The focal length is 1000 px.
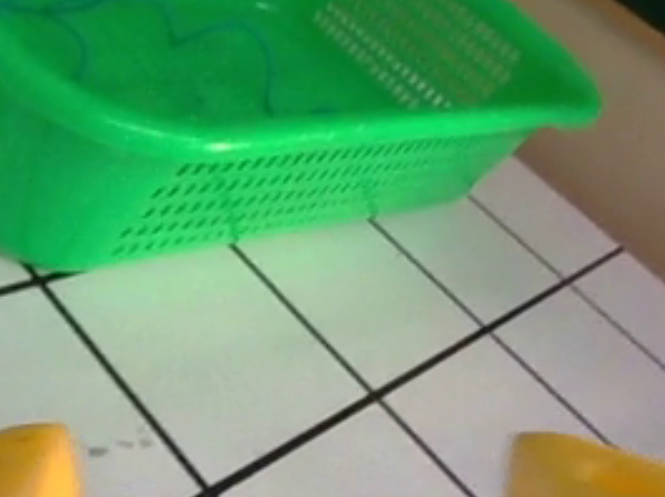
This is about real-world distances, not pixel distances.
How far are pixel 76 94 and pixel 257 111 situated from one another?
254mm

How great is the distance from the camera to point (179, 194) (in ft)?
1.152

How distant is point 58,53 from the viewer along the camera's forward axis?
0.475 metres

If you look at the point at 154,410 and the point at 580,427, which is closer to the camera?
the point at 154,410

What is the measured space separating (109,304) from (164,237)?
32 millimetres

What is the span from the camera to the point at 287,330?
0.415 m

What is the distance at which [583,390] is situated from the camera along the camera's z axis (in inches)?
19.43

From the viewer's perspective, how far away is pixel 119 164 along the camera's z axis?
0.315 metres

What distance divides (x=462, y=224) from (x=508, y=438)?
156 mm

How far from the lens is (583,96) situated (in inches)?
20.70

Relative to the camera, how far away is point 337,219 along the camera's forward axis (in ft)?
1.562

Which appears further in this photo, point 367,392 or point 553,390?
point 553,390

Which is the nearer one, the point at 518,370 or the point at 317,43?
the point at 518,370

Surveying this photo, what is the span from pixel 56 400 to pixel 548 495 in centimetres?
26.6

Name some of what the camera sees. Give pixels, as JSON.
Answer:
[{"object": "bluish cable", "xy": [91, 3]}, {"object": "green basket", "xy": [224, 169]}]

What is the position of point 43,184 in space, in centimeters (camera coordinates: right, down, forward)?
(-9.7, -2.2, 32.8)

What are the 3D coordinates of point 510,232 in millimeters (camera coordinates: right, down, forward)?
(103, -11, 587)

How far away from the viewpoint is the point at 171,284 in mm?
398
